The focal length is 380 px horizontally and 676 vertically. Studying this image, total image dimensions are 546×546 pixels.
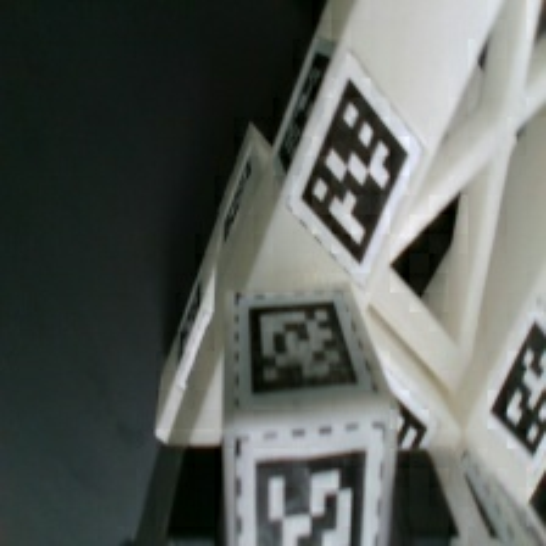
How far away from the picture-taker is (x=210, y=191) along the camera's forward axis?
0.194 metres

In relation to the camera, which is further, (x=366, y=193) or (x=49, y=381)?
(x=49, y=381)

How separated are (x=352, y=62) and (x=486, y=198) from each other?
0.161 ft

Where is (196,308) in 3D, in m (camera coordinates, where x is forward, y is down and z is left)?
(0.180, 0.010, 0.038)

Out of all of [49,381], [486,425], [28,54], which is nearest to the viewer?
[486,425]

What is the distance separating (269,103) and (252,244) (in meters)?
0.095

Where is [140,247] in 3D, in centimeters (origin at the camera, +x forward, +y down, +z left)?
(19.5, -0.6, 6.9)

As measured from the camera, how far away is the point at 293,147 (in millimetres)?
98

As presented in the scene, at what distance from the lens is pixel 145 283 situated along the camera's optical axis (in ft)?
0.655

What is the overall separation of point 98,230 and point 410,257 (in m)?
0.162

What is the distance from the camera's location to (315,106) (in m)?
0.092

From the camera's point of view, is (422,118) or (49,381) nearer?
(422,118)

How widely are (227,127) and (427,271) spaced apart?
115 mm

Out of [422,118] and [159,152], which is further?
[159,152]

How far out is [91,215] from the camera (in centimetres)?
19.0

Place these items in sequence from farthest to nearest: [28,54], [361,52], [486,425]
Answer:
1. [28,54]
2. [486,425]
3. [361,52]

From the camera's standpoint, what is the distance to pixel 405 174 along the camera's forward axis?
9.7 cm

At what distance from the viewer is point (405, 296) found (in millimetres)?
114

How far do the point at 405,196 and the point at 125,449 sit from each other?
0.597 feet

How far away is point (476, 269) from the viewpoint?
0.114 m

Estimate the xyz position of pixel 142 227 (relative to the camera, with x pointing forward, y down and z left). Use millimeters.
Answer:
(194, -12, 67)

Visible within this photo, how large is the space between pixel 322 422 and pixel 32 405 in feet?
0.655

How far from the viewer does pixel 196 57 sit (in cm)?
18.1
